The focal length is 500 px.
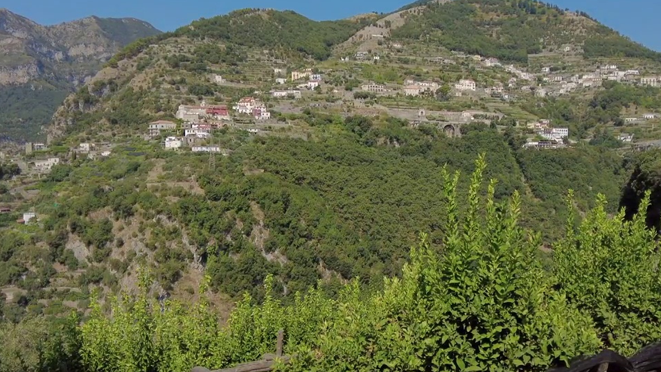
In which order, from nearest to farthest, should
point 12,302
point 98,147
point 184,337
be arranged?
point 184,337, point 12,302, point 98,147

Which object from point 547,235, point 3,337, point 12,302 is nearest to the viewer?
point 3,337

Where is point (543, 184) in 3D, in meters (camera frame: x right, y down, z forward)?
(21.24, -0.14, 48.49)

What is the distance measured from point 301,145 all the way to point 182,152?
1084cm

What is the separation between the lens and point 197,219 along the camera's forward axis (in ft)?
117

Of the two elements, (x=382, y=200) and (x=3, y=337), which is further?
(x=382, y=200)

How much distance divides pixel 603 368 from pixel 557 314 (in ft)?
2.41

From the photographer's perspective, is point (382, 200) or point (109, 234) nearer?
point (109, 234)

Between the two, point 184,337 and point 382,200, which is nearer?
point 184,337

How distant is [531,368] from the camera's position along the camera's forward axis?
403 cm

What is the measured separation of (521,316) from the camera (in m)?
4.02

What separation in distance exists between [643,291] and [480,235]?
8.74 ft

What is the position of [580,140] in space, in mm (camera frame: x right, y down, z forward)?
(34897, -6380, 67614)

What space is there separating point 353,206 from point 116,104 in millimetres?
42133

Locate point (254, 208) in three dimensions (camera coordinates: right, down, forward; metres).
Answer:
(-5.62, 1.68, 37.82)

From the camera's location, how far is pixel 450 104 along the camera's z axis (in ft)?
230

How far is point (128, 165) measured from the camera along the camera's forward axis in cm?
4599

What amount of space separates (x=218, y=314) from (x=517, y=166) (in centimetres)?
4847

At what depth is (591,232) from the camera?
646 centimetres

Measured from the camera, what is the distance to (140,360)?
22.7 ft

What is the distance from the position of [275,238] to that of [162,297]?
845 centimetres

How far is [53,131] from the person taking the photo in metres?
75.9

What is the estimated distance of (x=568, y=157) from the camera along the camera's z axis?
172ft
